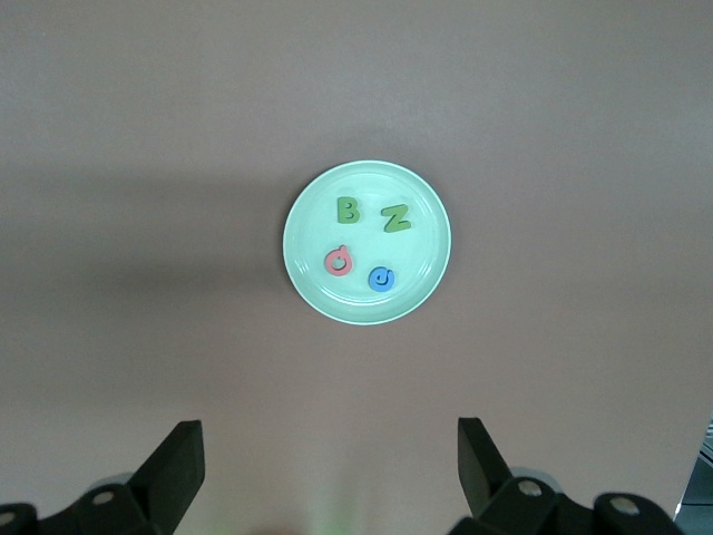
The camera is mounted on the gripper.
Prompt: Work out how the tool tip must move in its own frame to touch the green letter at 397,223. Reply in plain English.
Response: The gripper-frame move from the fingertips to the green letter at 397,223 is 6.0 cm to the right, 7.3 cm up and 36.7 cm forward.

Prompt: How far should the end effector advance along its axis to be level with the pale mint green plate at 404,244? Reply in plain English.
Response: In the pointing direction, the distance still to close between the jaws and the pale mint green plate is 37.5 cm.

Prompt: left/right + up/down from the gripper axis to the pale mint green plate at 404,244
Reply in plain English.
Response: The sideways and vertical offset from the gripper's axis to the pale mint green plate at 404,244 is 7.1 cm to the right and 4.7 cm up.

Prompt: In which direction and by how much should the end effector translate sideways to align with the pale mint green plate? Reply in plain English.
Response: Compared with the fingertips, the pale mint green plate sits off to the side by 7.1 cm to the right.

